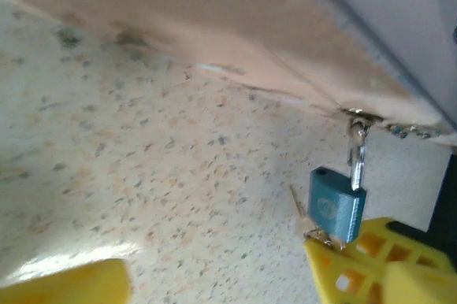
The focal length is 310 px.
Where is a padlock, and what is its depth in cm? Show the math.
Position in the image: (336, 199)
Edge pixels: (310, 176), (362, 181)
Size in pixels = √((362 - 310)² + (181 - 176)²) = 52 px
True size ≈ 2.2 cm
Depth = focal length × true size / size in pixels = 310 × 2.2 / 52 = 13.1 cm
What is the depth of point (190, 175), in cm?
13.4
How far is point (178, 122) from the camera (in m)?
0.123
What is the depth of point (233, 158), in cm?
15.1
